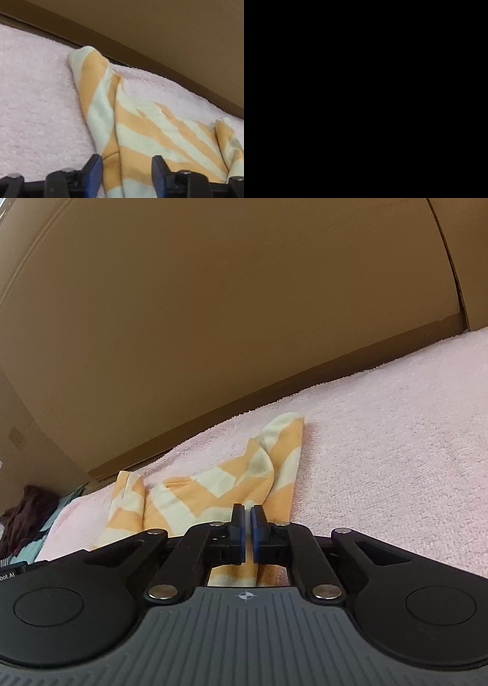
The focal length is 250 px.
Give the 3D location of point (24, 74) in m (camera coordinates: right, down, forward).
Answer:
(-0.085, -0.021, 0.205)

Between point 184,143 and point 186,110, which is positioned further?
point 186,110

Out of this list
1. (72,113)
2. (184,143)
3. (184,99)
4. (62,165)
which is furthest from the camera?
(184,99)

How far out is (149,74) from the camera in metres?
0.320

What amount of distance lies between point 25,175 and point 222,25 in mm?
344

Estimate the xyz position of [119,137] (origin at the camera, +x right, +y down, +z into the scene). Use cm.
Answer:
(-0.2, 2.9, 18.7)

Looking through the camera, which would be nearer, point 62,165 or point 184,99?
point 62,165

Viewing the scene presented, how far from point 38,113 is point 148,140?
0.092 meters

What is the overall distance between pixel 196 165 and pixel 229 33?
0.244 m

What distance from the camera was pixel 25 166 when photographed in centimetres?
13.8

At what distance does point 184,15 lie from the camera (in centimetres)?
33.4

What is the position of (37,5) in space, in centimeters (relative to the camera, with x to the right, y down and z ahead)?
(-11.1, -12.1, 29.4)

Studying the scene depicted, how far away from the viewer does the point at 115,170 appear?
164 mm

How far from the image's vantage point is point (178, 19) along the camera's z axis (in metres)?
0.337

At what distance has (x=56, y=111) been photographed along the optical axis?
194mm

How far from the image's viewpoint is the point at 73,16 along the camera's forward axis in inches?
12.39

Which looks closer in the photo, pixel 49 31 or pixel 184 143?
pixel 184 143

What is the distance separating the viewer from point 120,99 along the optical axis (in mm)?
228

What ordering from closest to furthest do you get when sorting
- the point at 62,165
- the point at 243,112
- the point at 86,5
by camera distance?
the point at 62,165
the point at 86,5
the point at 243,112

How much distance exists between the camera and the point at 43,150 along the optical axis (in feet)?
0.512

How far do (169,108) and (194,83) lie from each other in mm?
150

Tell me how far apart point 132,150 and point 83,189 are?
0.090m
